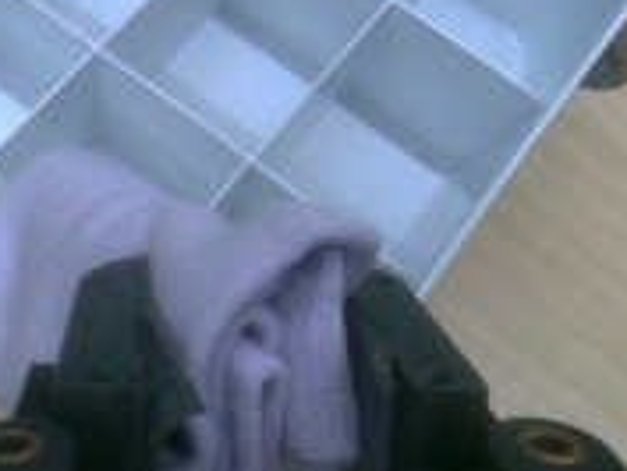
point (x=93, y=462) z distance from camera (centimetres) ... 7.1
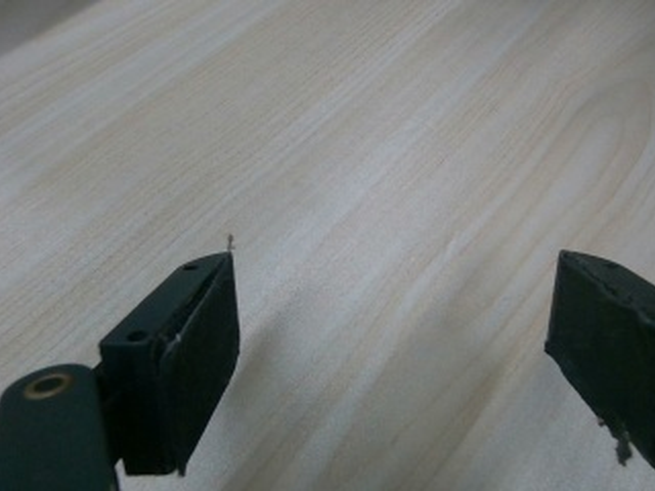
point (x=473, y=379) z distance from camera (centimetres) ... 11.3
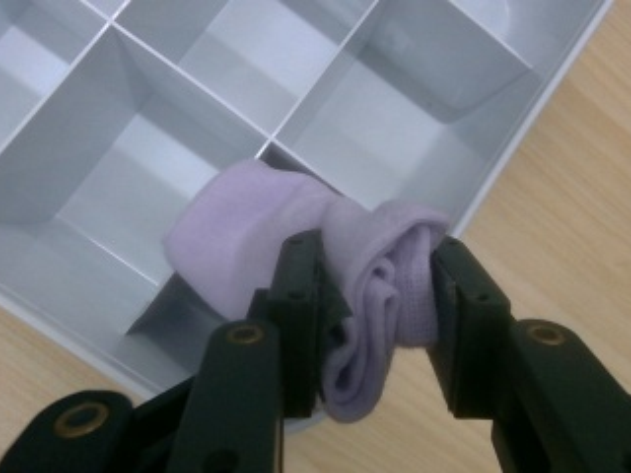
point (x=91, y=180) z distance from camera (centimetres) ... 18.5
